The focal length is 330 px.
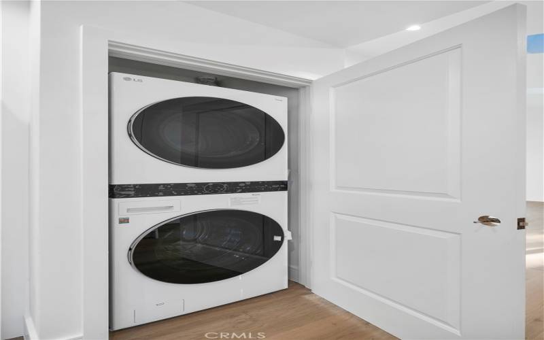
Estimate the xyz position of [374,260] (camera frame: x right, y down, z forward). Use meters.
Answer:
(0.64, 0.57, 2.08)

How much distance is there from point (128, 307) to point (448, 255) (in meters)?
1.80

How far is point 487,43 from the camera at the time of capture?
4.91 feet

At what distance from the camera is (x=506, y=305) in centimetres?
145

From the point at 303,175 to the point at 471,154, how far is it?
54.7 inches

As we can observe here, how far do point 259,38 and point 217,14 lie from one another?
340 mm

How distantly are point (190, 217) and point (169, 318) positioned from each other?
2.16 feet

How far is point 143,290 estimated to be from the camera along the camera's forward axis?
2025 millimetres

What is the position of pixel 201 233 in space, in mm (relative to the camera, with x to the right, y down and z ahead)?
(-472, 426, 2234)

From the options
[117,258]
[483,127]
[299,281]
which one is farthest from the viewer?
[299,281]

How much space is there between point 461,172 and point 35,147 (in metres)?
2.17

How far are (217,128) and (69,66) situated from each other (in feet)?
2.99

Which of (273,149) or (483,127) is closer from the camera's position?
(483,127)

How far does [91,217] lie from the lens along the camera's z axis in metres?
1.78

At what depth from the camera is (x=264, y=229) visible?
2.52m

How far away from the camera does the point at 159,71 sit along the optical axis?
2.93 metres

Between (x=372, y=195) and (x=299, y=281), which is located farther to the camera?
(x=299, y=281)

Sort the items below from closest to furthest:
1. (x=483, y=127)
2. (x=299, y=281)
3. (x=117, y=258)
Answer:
(x=483, y=127)
(x=117, y=258)
(x=299, y=281)

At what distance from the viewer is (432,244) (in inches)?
68.6

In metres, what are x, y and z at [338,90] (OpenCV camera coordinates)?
(0.47, -0.56, 2.36)

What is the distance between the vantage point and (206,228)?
2.26m

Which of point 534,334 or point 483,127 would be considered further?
point 534,334

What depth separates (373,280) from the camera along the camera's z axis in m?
2.08
